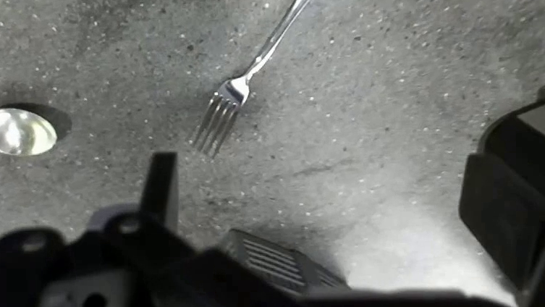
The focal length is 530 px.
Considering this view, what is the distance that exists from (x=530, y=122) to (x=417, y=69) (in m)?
0.11

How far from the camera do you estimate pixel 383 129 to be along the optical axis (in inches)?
18.07

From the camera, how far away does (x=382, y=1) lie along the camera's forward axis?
403 millimetres

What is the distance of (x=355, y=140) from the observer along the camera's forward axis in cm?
45.8

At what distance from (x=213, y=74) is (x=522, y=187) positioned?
288 millimetres

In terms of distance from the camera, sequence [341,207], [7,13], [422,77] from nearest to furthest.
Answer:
1. [7,13]
2. [422,77]
3. [341,207]

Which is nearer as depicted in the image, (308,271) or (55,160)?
(55,160)

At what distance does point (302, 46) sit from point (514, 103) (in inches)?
7.94

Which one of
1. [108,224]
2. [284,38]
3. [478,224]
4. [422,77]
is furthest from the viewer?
[422,77]

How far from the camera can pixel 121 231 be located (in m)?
0.11

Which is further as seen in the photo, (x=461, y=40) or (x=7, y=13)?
(x=461, y=40)

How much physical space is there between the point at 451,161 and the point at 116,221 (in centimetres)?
42.5

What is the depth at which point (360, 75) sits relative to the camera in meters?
0.43

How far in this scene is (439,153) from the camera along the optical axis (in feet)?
1.59

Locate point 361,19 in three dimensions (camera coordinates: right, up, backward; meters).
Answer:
(0.067, 0.102, -0.406)

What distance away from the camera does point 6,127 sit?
36.9 centimetres

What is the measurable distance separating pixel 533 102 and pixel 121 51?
352 millimetres

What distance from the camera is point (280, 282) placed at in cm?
43.7

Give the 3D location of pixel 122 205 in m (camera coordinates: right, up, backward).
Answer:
(-0.126, -0.044, -0.441)

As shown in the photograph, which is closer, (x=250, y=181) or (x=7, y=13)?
(x=7, y=13)

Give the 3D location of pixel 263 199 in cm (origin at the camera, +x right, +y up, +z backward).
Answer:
(-0.8, -4.0, -46.8)

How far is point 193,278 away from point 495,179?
96mm

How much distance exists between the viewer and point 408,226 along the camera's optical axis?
1.710 ft
